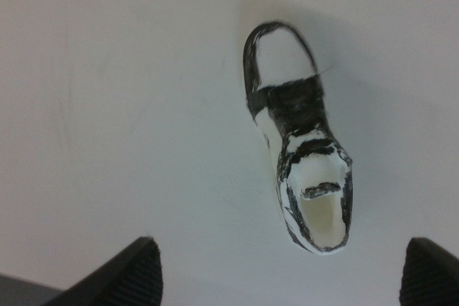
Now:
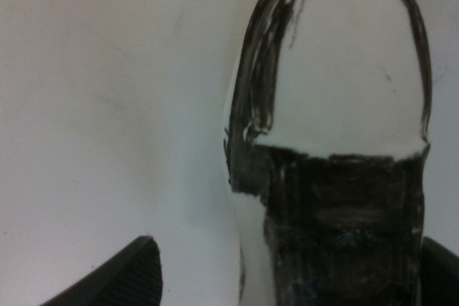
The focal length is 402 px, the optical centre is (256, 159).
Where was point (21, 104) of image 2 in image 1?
[166, 117]
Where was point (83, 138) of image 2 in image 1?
[192, 128]
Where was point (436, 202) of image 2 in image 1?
[356, 133]
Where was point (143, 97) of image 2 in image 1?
[216, 106]
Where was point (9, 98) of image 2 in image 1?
[160, 115]
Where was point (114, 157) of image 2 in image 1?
[207, 135]
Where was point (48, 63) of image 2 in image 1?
[176, 98]
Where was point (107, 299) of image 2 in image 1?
on the gripper
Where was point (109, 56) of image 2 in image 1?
[200, 91]
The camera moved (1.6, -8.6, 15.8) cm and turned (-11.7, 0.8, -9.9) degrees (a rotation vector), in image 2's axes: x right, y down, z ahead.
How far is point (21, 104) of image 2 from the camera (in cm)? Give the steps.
Match in image 1: (166, 117)
Lens distortion: small
Corrected for the turn = (166, 117) rotated by (11.7, -0.8, 9.9) degrees = (172, 15)
Disparity in x = 172 - 21 = 151 px
Pixels from centre = 172 - 256 = -84 px
Depth = (focal length * move right - pixels from centre * move ahead) / disparity = (402 * 1.6 - (-84) * 15.8) / 151 = (643.2 - (-1327.2)) / 151 = 1970.4 / 151 = 13.0 cm
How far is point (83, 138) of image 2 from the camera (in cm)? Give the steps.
Match in image 1: (192, 128)
Lens distortion: small
Corrected for the turn = (192, 128) rotated by (11.7, -0.8, 9.9) degrees = (197, 31)
Disparity in x = 197 - 83 = 114 px
Pixels from centre = 197 - 256 = -59 px
Depth = (focal length * move right - pixels from centre * move ahead) / disparity = (402 * 1.6 - (-59) * 15.8) / 114 = (643.2 - (-932.2)) / 114 = 1575.4 / 114 = 13.8 cm
